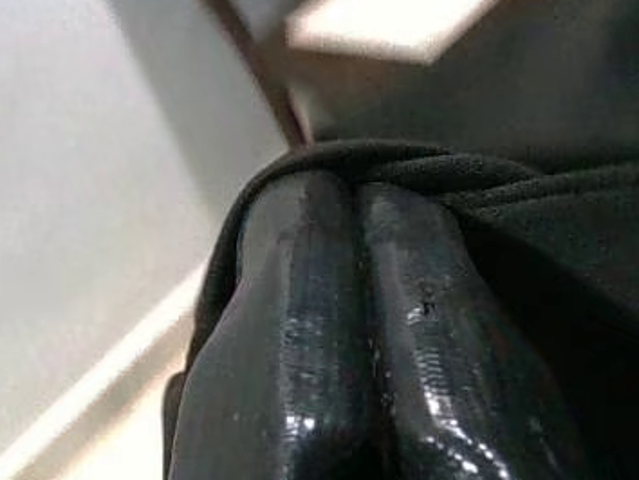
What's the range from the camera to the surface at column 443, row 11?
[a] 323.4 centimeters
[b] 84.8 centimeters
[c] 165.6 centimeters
b
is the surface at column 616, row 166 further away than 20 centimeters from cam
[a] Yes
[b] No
b
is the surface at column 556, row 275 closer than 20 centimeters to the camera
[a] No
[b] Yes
b
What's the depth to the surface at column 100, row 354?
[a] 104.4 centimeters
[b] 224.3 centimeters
a
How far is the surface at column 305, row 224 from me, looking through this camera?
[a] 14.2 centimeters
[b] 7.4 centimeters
b
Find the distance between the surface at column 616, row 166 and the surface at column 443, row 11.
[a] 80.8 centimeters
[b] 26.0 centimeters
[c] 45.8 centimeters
a
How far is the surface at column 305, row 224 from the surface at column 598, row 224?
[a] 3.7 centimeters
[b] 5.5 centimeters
a
